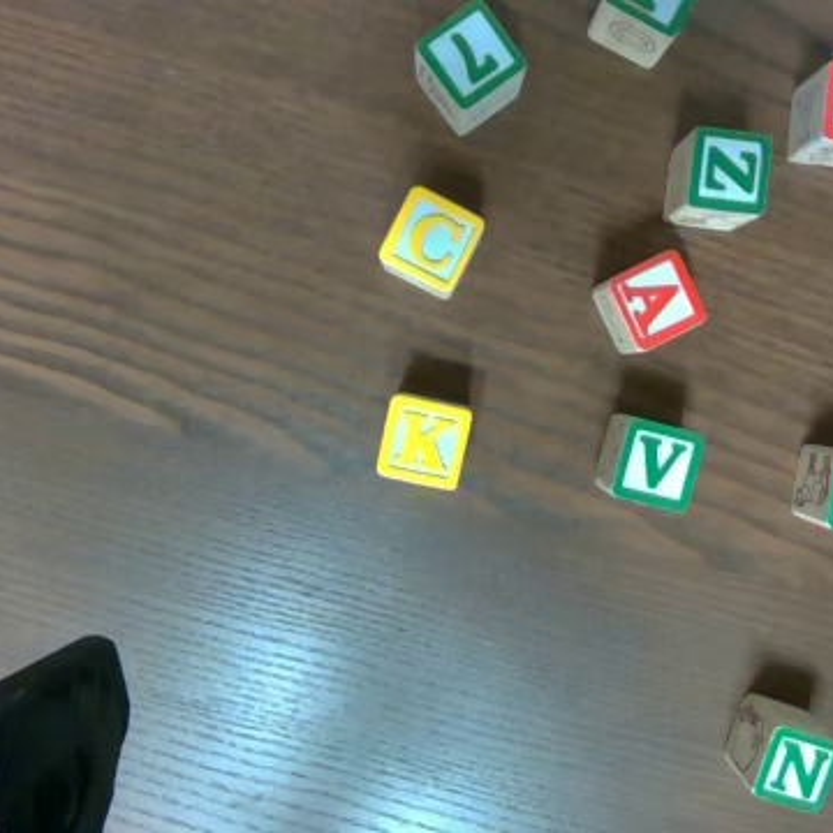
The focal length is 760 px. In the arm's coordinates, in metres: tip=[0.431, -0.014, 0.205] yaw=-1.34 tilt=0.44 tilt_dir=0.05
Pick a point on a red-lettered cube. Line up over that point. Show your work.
Red-lettered cube: at (649, 301)
Where the gripper would land: (434, 486)
Offset right in the picture ≈ 0.077 m
Offset up in the picture ≈ 0.072 m
Picture right, in the arm's axes = (cos(yaw), sin(yaw)) = (cos(-1.34), sin(-1.34)) = (0.229, -0.973)
Picture up, in the arm's axes = (-sin(yaw), cos(yaw)) = (0.973, 0.229)
Move = offset right × picture right + offset up × picture up = 0.077 × (0.229, -0.973) + 0.072 × (0.973, 0.229) = (0.088, -0.058) m
Target = tip + move = (0.431, -0.014) + (0.088, -0.058) = (0.519, -0.072) m
Distance to move = √(0.088² + (-0.058)²) = 0.105 m
Lined up before moving (within 0.02 m)? 0.105 ≥ 0.02, so no
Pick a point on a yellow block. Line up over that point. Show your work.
Yellow block: at (426, 426)
Where the gripper would land: (434, 486)
Offset right in the picture ≈ -0.003 m
Offset up in the picture ≈ 0.025 m
Picture right, in the arm's axes = (cos(yaw), sin(yaw)) = (cos(-1.34), sin(-1.34)) = (0.229, -0.973)
Picture up, in the arm's axes = (-sin(yaw), cos(yaw)) = (0.973, 0.229)
Move = offset right × picture right + offset up × picture up = -0.003 × (0.229, -0.973) + 0.025 × (0.973, 0.229) = (0.024, 0.009) m
Target = tip + move = (0.431, -0.014) + (0.024, 0.009) = (0.455, -0.005) m
Distance to move = √(0.024² + 0.009²) = 0.026 m
Lined up before moving (within 0.02 m)? 0.026 ≥ 0.02, so no
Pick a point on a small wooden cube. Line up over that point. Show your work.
Small wooden cube: at (783, 748)
Where the gripper would land: (434, 486)
Offset right in the picture ≈ 0.135 m
Offset up in the picture ≈ -0.098 m
Picture right, in the arm's axes = (cos(yaw), sin(yaw)) = (cos(-1.34), sin(-1.34)) = (0.229, -0.973)
Picture up, in the arm's axes = (-sin(yaw), cos(yaw)) = (0.973, 0.229)
Move = offset right × picture right + offset up × picture up = 0.135 × (0.229, -0.973) + (-0.098) × (0.973, 0.229) = (-0.064, -0.154) m
Target = tip + move = (0.431, -0.014) + (-0.064, -0.154) = (0.367, -0.168) m
Distance to move = √((-0.064)² + (-0.154)²) = 0.167 m
Lined up before moving (within 0.02 m)? 0.167 ≥ 0.02, so no
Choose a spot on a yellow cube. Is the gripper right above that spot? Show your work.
Yellow cube: at (433, 239)
Where the gripper would land: (434, 486)
Offset right in the picture ≈ -0.002 m
Offset up in the picture ≈ 0.093 m
Picture right, in the arm's axes = (cos(yaw), sin(yaw)) = (cos(-1.34), sin(-1.34)) = (0.229, -0.973)
Picture up, in the arm's axes = (-sin(yaw), cos(yaw)) = (0.973, 0.229)
Move = offset right × picture right + offset up × picture up = -0.002 × (0.229, -0.973) + 0.093 × (0.973, 0.229) = (0.090, 0.023) m
Target = tip + move = (0.431, -0.014) + (0.090, 0.023) = (0.521, 0.009) m
Distance to move = √(0.090² + 0.023²) = 0.093 m
Lined up (within 0.02 m)? 0.093 ≥ 0.02, so no
